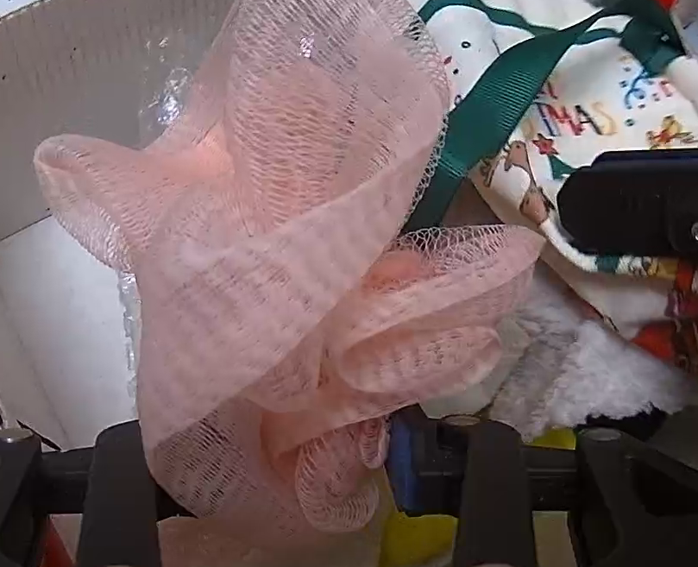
Which is the closer of the two, the open cardboard box located at column 73, row 69 or the spot at pixel column 161, row 85? Answer in JSON.
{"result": "open cardboard box located at column 73, row 69"}
The spot at pixel column 236, row 437 — depth in metres? Answer in JSON.
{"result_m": 0.097}
Which of these is closer to the viewer: the spot at pixel column 638, row 563 or the spot at pixel column 292, row 243? Answer in JSON.
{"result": "spot at pixel column 638, row 563"}
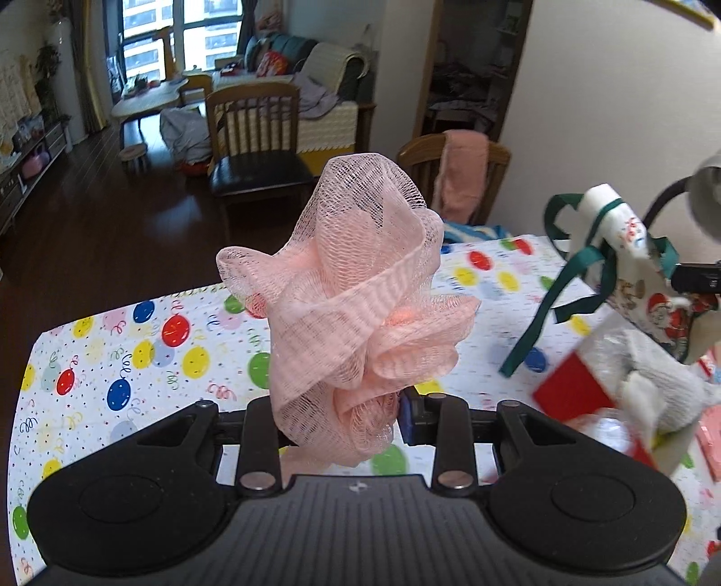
Which is the closer of the two, the balloon-print tablecloth located at column 135, row 356 or the red box located at column 570, row 392? Answer in JSON.
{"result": "red box"}
The spot at pixel column 208, row 448 — depth in metres? Answer in JSON.
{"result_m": 0.073}
Which of these is closer to the viewer: the spot at pixel column 187, row 392 or the spot at pixel column 426, row 159? Answer in JSON.
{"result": "spot at pixel column 187, row 392"}
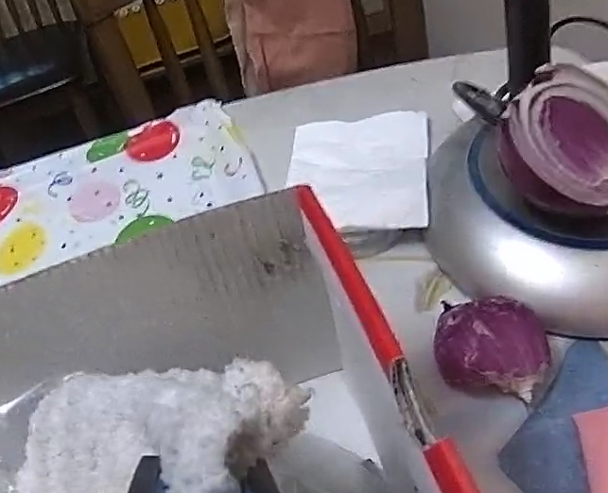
Which is the closer of the two, the spot at pixel column 71, row 87 or the spot at pixel column 360, row 420? Answer in JSON.
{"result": "spot at pixel column 360, row 420"}
The spot at pixel column 225, row 263 — depth in metres? Answer in JSON.
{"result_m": 0.266}
Which of these is closer to the viewer: the spot at pixel column 23, row 116 or the spot at pixel column 342, row 348? Answer in JSON.
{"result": "spot at pixel column 342, row 348"}
